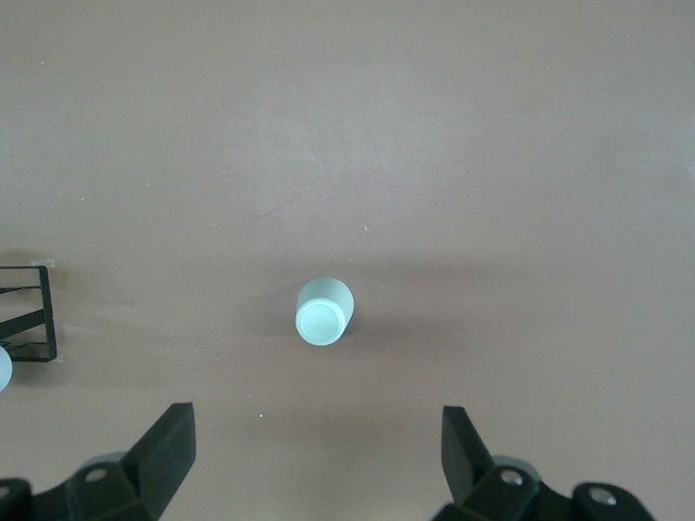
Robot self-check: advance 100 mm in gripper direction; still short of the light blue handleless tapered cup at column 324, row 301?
yes
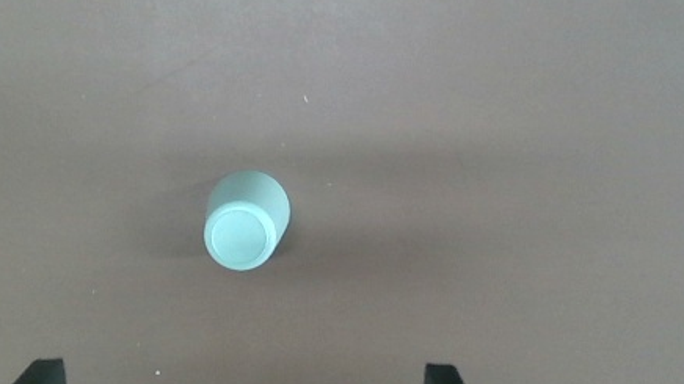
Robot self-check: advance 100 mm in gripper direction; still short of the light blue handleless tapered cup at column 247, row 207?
yes
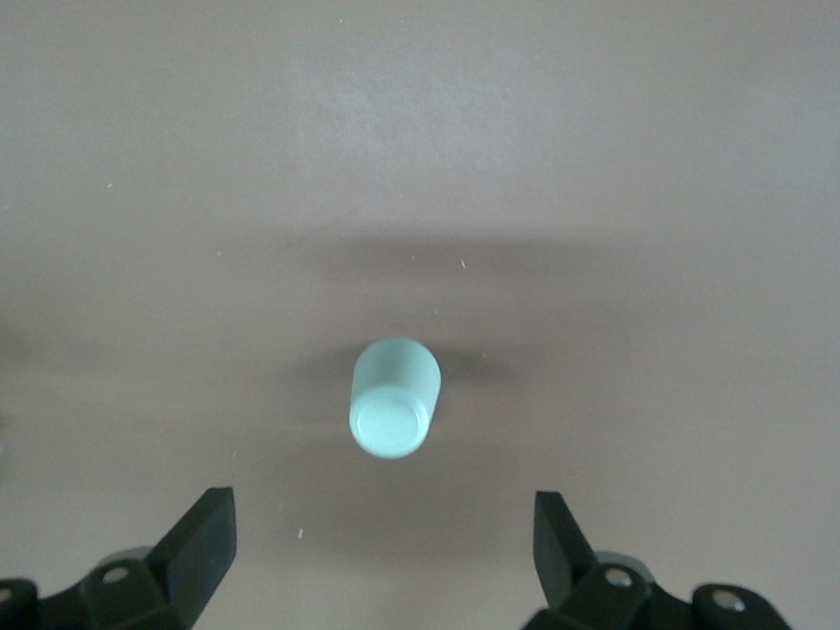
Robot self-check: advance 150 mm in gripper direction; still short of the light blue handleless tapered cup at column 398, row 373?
yes
